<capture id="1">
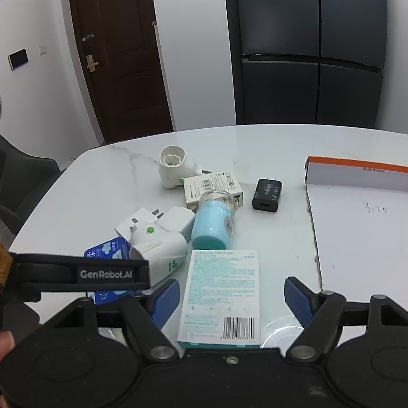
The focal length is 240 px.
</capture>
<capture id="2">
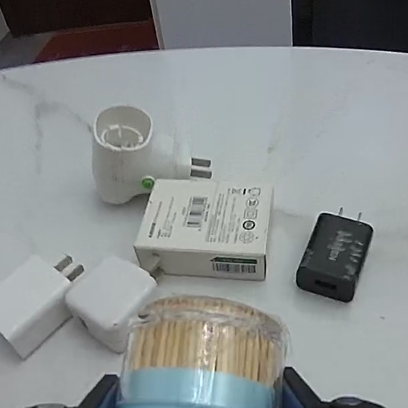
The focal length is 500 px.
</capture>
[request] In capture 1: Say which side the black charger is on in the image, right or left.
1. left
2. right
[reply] 2
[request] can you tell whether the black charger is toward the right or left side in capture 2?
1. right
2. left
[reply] 1
